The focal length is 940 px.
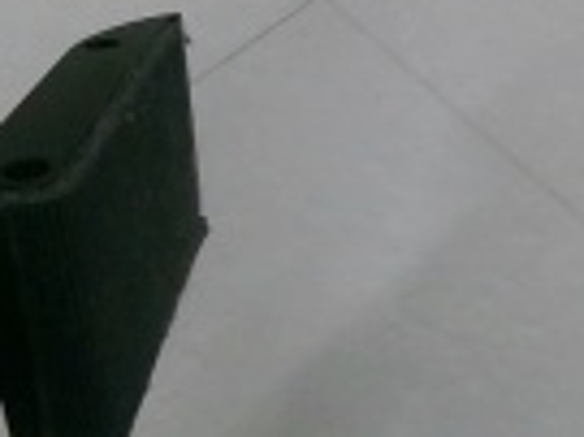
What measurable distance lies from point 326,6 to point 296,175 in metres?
0.04

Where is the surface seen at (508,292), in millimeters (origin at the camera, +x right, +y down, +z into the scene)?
(35, 12, 150)

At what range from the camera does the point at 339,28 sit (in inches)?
6.94

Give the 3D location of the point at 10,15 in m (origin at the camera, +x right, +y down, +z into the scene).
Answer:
(-0.053, -0.039, 0.183)

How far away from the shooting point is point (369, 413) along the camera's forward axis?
14.3 centimetres

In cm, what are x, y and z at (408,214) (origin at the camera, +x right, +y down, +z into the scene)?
(2.0, -0.1, 15.7)

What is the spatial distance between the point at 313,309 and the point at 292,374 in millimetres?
11

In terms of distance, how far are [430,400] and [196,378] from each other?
0.04 meters

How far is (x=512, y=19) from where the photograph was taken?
17.4 centimetres

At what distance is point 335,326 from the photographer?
5.88 inches

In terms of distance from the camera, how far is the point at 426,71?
0.17 metres

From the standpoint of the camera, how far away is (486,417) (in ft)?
0.46

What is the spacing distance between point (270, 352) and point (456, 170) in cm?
4.5

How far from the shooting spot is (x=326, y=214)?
0.16 metres

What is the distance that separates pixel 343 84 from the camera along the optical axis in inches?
6.71

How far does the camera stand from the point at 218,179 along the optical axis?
0.536 feet
